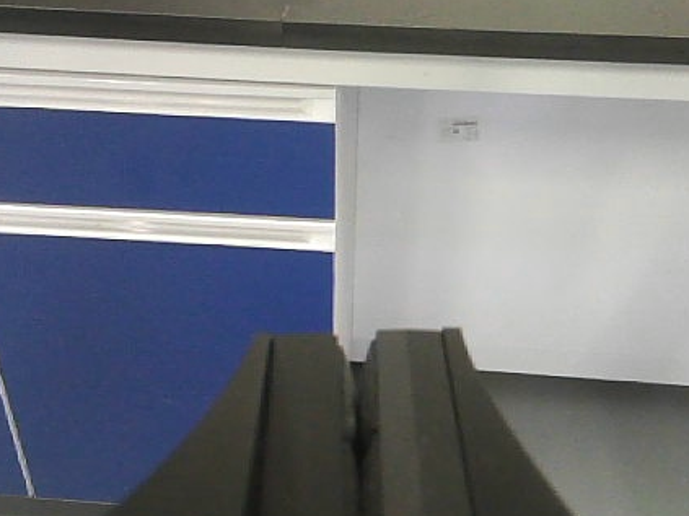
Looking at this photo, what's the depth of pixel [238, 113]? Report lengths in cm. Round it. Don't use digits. seventy-four centimetres
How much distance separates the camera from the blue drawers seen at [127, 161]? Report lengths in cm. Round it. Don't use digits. seventy-eight centimetres
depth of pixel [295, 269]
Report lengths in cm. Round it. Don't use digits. eighty-four centimetres
